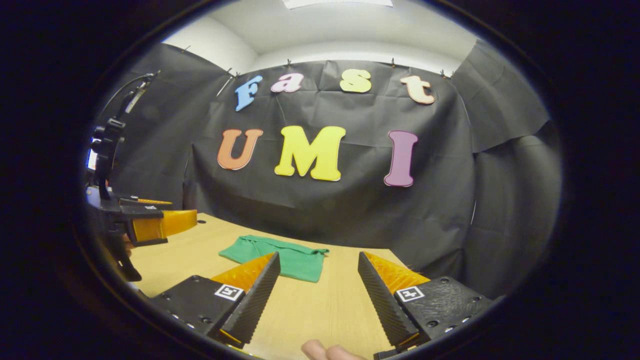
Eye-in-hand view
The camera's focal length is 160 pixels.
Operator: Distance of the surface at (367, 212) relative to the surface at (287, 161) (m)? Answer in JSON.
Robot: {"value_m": 0.499}
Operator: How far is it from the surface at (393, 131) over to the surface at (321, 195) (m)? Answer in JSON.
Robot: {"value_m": 0.506}
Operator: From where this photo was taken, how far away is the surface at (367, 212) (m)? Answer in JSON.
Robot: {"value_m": 0.731}
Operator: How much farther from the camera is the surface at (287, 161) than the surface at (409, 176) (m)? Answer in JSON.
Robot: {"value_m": 0.145}
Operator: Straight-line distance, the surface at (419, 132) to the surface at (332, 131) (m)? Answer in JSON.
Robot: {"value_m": 0.462}
